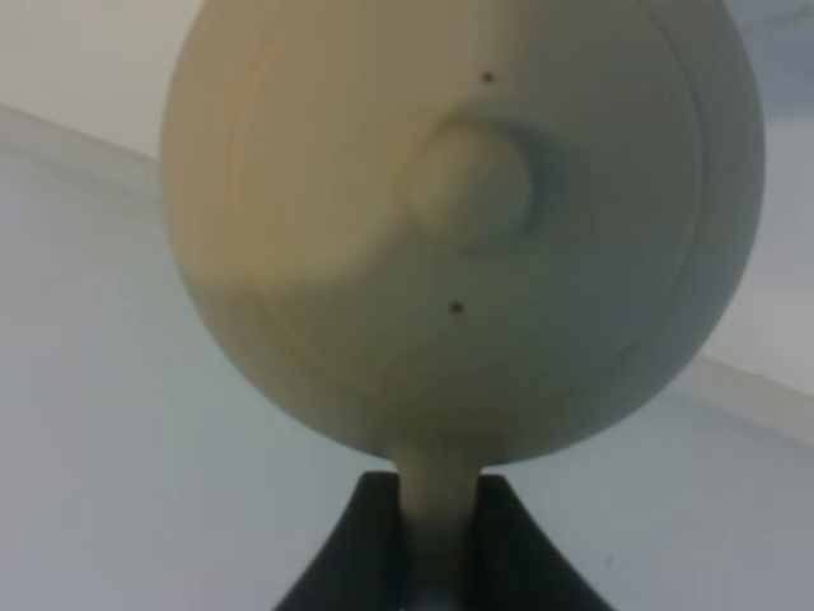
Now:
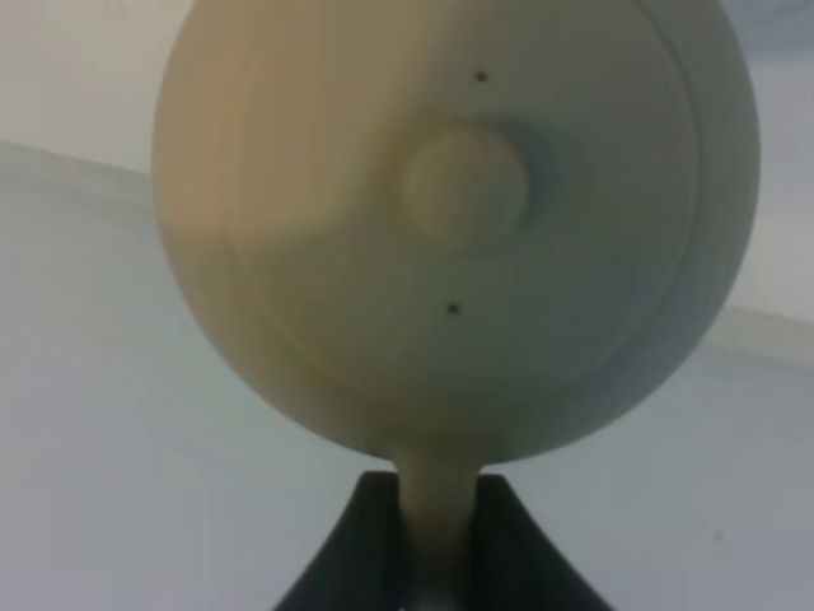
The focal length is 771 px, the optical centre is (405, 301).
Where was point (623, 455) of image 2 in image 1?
[522, 471]
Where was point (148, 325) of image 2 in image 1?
[54, 286]
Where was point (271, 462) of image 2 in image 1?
[166, 443]
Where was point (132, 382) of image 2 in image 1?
[29, 344]
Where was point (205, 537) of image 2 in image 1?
[84, 514]
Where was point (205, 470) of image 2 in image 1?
[94, 443]
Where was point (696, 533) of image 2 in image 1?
[583, 556]
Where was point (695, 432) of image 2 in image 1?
[593, 455]
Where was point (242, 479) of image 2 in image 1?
[132, 457]
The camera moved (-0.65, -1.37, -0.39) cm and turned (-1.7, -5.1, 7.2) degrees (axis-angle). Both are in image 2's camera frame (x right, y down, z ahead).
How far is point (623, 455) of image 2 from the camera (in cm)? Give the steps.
In image 1: (522, 471)
Lens distortion: small
With the camera's turn undone = (522, 471) rotated by (1.7, 5.1, -7.2) degrees = (612, 430)
Disparity in y = 430 - 455 = -25 px
Pixels from centre = 430 - 301 = 129 px
Depth = (focal length * move down - pixels from centre * move ahead) / disparity = (771 * (-1.37) - 129 * (-0.39)) / (-25) = (-1056.27 - (-50.31)) / (-25) = -1005.96 / (-25) = 40.2 cm
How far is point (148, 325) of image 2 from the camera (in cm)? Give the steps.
In image 1: (54, 286)
Lens distortion: small
With the camera's turn undone = (54, 286) rotated by (1.7, 5.1, -7.2) degrees = (133, 302)
Disparity in y = 302 - 325 = -23 px
Pixels from centre = 302 - 301 = 1 px
Depth = (focal length * move down - pixels from centre * move ahead) / disparity = (771 * (-1.37) - 1 * (-0.39)) / (-23) = (-1056.27 - (-0.39)) / (-23) = -1055.88 / (-23) = 45.9 cm
